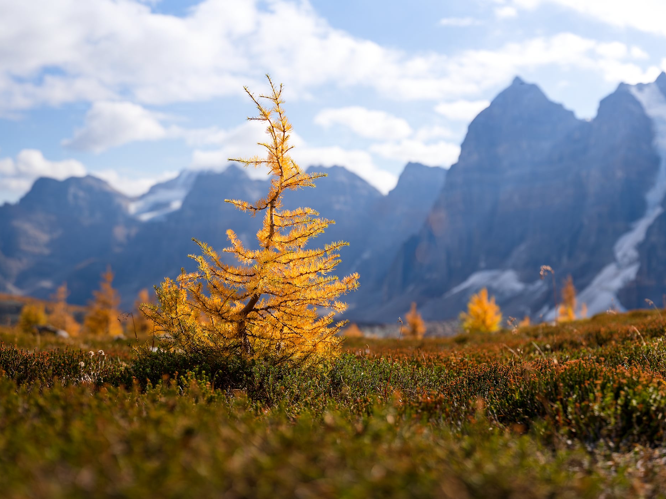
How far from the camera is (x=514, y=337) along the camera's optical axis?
14317mm

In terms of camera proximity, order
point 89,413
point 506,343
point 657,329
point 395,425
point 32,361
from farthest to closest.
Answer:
point 506,343 > point 657,329 > point 32,361 > point 395,425 > point 89,413

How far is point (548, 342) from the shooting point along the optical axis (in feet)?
36.1

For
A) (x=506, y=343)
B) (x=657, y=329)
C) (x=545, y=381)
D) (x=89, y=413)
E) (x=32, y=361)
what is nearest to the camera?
(x=89, y=413)

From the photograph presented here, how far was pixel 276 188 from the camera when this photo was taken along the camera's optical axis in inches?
283

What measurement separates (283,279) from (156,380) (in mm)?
2206

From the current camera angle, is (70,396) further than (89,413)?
Yes

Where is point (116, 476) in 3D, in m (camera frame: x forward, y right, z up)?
(2.16, -0.99, -1.03)

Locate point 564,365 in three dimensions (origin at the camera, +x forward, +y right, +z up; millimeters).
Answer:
(6108, 2922, -1463)

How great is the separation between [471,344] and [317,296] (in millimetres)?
7567

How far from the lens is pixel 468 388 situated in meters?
6.38

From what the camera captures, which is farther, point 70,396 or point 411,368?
point 411,368

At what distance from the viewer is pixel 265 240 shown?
7258 mm

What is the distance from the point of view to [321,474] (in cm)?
242

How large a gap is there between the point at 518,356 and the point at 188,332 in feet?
16.8

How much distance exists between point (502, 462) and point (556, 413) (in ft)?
7.78

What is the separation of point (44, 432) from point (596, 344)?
9850 millimetres

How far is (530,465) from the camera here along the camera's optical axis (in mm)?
3052

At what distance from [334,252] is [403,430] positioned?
12.8 feet

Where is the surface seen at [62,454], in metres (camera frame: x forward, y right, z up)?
(2.47, -1.41, -1.07)

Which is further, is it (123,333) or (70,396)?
(123,333)

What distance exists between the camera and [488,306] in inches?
1535

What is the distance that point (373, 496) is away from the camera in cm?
223
